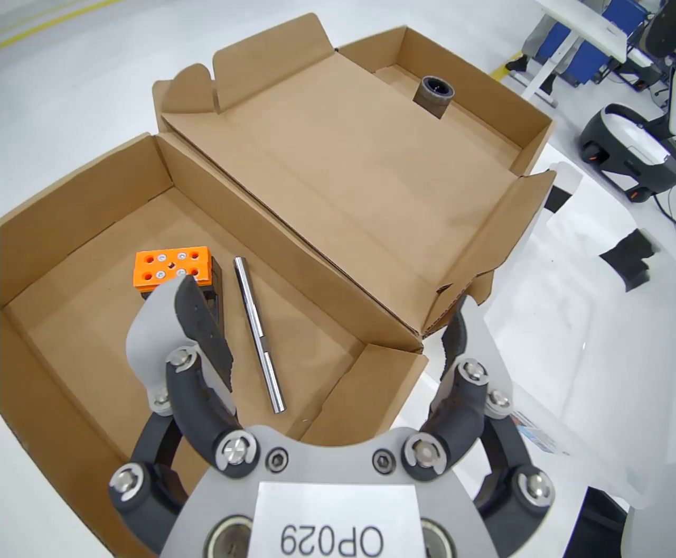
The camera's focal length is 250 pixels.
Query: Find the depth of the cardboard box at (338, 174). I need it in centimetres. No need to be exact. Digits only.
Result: 27
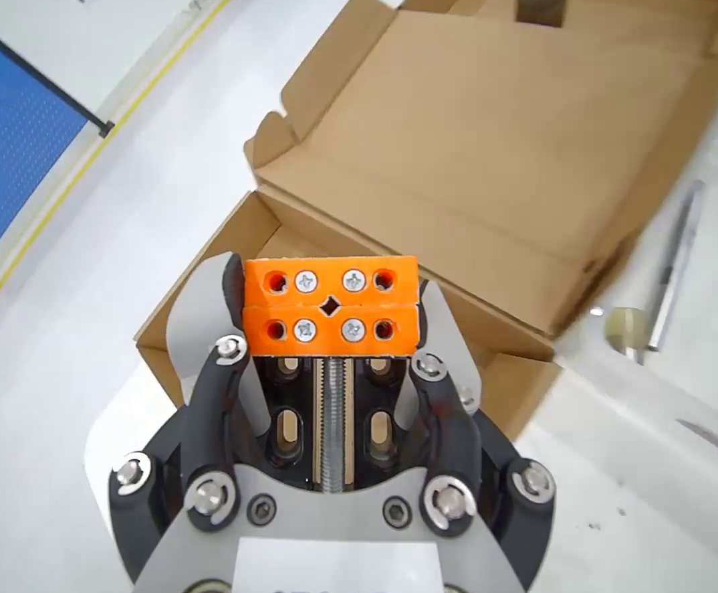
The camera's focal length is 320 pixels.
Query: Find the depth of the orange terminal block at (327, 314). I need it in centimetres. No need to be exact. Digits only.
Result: 10
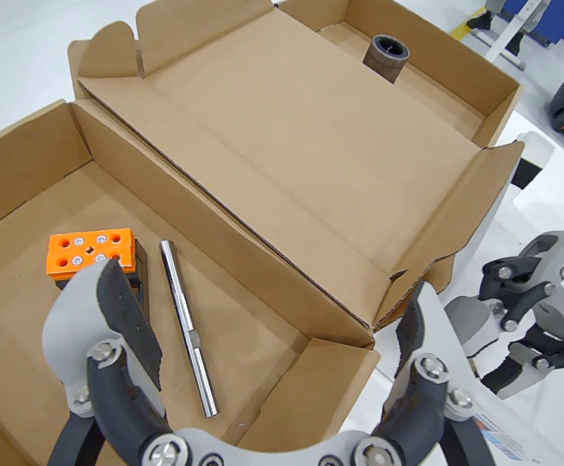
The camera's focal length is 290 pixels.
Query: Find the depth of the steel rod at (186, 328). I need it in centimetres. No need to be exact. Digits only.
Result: 21
